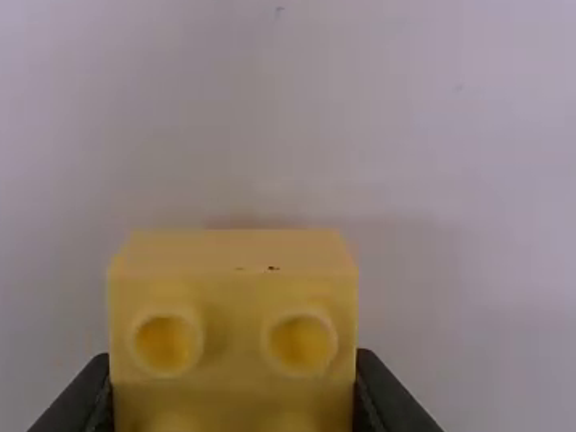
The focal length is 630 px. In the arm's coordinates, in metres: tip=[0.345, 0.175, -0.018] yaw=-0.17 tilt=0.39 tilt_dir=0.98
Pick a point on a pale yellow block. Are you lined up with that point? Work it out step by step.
Pale yellow block: at (234, 410)
Going straight down, the gripper lands at: (236, 389)
Gap right in the picture ≈ -0.003 m
Gap up in the picture ≈ 0.005 m (measured parallel to the ground, though from here the point appears below the landing spot)
Picture right, in the arm's axes = (cos(yaw), sin(yaw)) = (cos(-0.17), sin(-0.17)) = (0.986, -0.169)
Picture up, in the arm's axes = (-sin(yaw), cos(yaw)) = (0.169, 0.986)
Move = gap right × picture right + gap up × picture up = -0.003 × (0.986, -0.169) + 0.005 × (0.169, 0.986) = (-0.002, 0.005) m
Goal = tip + move = (0.345, 0.175) + (-0.002, 0.005) = (0.343, 0.180) m
Length of the move = √((-0.002)² + 0.005²) = 0.005 m
Lined up (within 0.02 m)? 0.005 < 0.02, so yes
